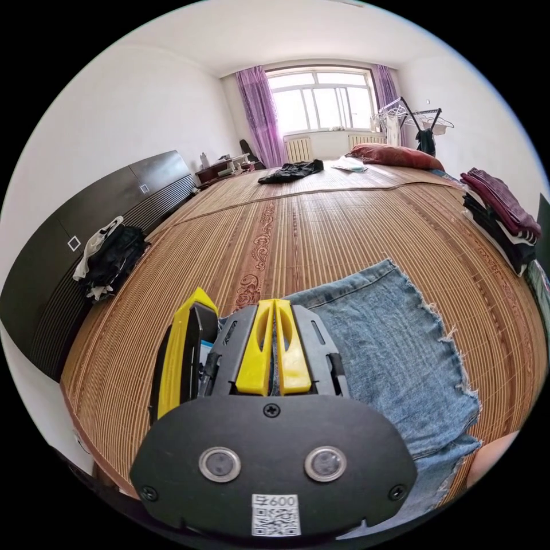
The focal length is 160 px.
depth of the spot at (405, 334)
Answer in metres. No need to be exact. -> about 0.20 metres
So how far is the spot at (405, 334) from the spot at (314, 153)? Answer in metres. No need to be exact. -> about 4.53 metres
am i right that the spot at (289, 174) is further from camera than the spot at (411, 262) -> yep
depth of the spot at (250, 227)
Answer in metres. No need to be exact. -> about 0.54 metres
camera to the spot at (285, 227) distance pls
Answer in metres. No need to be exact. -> about 0.50 metres
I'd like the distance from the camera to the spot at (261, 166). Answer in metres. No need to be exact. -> about 3.47 metres
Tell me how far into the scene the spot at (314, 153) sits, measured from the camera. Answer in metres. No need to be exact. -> about 3.23 metres
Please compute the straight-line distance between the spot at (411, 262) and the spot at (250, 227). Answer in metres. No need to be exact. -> about 0.50 metres
